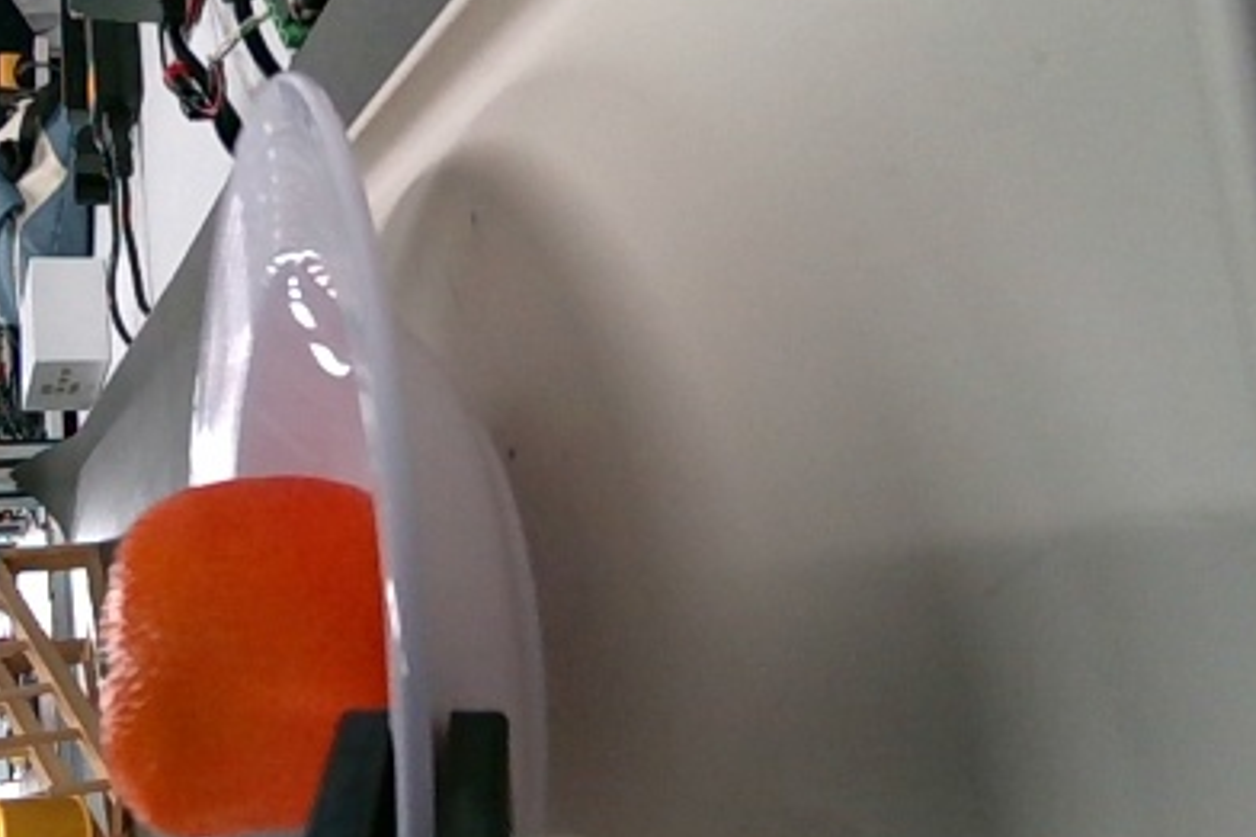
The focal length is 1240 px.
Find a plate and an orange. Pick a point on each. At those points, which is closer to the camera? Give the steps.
Plate: at (312, 383), depth ~ 26.5 cm
Orange: at (248, 598), depth ~ 19.4 cm
Compare the depths: 19.4 < 26.5
Closer: orange
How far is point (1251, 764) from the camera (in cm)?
10.1
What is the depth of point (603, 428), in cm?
20.3
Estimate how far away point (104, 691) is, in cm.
20.0
